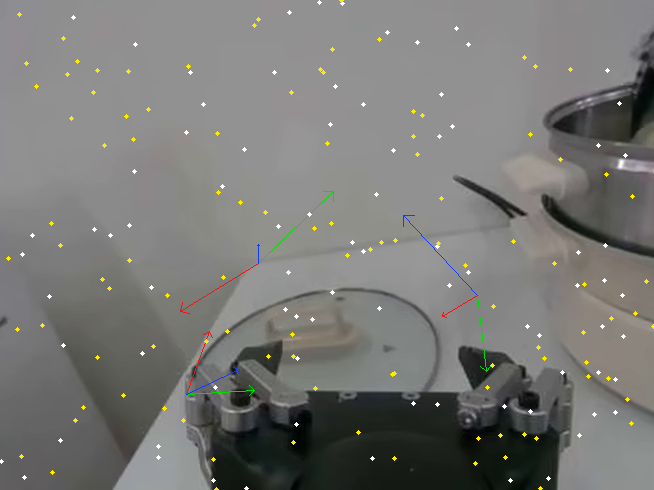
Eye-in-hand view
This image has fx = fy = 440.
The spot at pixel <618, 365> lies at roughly 0.334 m from the camera.
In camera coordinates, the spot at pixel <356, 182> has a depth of 0.680 m.
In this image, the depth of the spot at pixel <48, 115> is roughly 0.692 m.
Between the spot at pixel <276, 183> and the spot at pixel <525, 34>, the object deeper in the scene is the spot at pixel <276, 183>.
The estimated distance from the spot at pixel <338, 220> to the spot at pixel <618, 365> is 0.453 m.
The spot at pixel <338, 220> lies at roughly 0.711 m from the camera.
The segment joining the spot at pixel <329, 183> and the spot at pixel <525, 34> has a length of 0.339 m.
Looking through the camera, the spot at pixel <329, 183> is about 0.686 m away.
